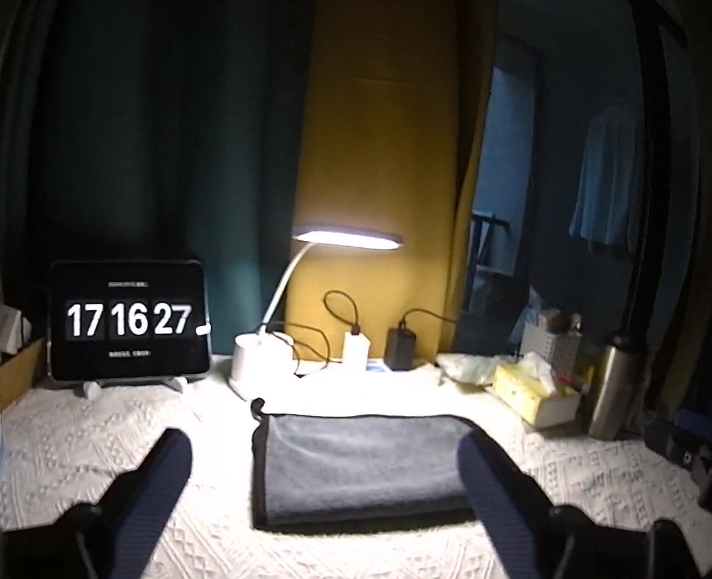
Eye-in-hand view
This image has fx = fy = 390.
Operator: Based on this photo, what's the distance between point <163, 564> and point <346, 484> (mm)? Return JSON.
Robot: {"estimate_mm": 195}
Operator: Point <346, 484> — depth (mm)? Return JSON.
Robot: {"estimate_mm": 348}
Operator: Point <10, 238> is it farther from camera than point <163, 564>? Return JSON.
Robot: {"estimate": true}
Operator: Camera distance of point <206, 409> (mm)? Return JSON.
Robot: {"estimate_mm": 459}
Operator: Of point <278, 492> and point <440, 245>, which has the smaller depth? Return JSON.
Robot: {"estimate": "point <278, 492>"}
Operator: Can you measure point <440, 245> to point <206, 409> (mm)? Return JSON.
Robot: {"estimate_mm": 442}
